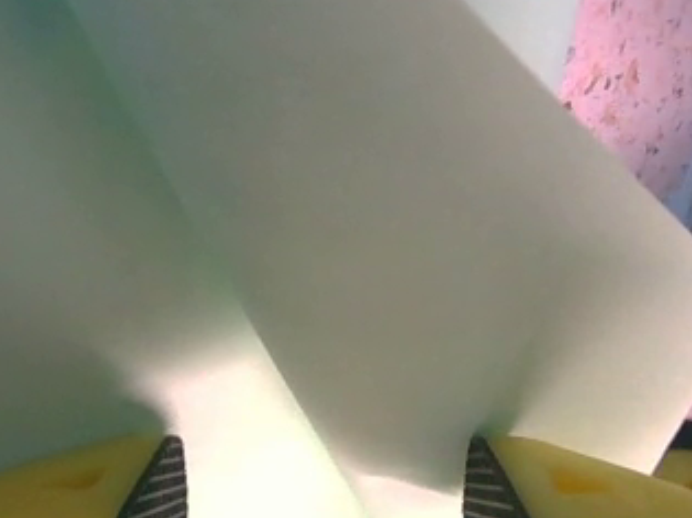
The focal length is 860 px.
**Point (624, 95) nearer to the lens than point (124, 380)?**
no

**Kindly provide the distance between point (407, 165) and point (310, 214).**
1 cm

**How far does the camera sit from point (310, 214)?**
9 cm

